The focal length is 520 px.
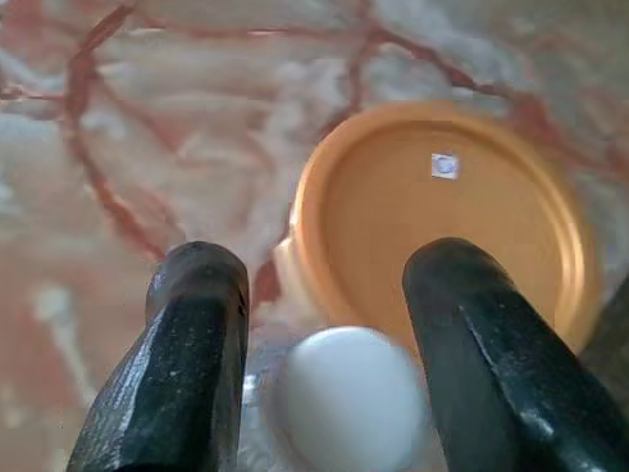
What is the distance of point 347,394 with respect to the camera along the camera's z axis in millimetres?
90

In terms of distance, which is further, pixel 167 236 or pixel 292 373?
pixel 167 236

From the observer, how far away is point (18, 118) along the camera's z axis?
262 millimetres

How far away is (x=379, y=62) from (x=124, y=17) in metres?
0.158

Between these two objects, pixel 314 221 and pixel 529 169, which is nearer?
pixel 314 221

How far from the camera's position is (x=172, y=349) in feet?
0.204

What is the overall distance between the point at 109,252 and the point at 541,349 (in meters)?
0.217

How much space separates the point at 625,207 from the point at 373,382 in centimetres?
29.8

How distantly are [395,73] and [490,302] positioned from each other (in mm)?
280

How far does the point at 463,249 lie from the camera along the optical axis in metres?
0.098

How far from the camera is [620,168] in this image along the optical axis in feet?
1.110

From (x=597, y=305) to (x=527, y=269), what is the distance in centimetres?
3.1

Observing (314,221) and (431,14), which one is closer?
(314,221)

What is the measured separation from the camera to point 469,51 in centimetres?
35.5

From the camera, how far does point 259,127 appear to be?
29.1 centimetres

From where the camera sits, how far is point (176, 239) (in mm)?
252

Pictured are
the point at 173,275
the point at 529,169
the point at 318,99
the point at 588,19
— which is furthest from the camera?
the point at 588,19

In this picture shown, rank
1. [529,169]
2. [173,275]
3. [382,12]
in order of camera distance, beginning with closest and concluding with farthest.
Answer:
[173,275], [529,169], [382,12]

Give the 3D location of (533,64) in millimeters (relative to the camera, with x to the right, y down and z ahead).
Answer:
(151, -118, 364)

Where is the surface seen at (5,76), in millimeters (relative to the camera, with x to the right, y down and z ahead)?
(-166, -86, 272)

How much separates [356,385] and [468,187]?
169 millimetres

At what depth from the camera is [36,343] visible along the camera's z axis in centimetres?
21.8

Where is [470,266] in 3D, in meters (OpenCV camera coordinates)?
(0.026, 0.005, 0.089)
